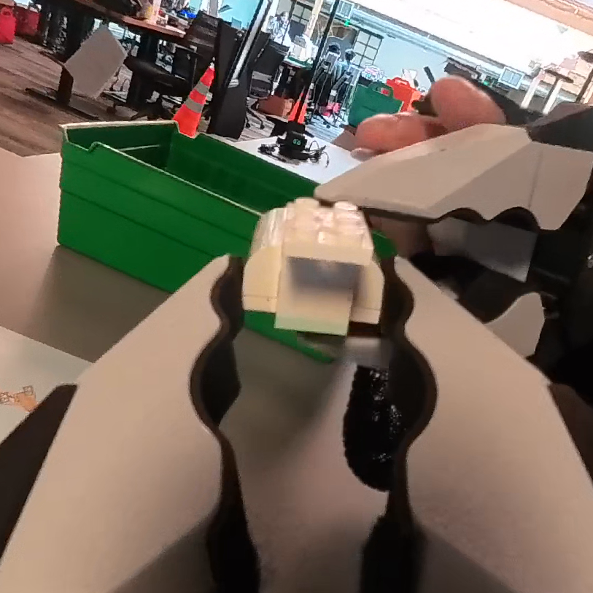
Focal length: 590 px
Camera distance of the white lego assembly @ (321,232)? Answer: 0.123 m
Say how far the white lego assembly @ (321,232) is from the green bin @ (150,206). Answer: 0.388 m
farther from camera: the point at (543,192) or the green bin @ (150,206)? Answer: The green bin @ (150,206)
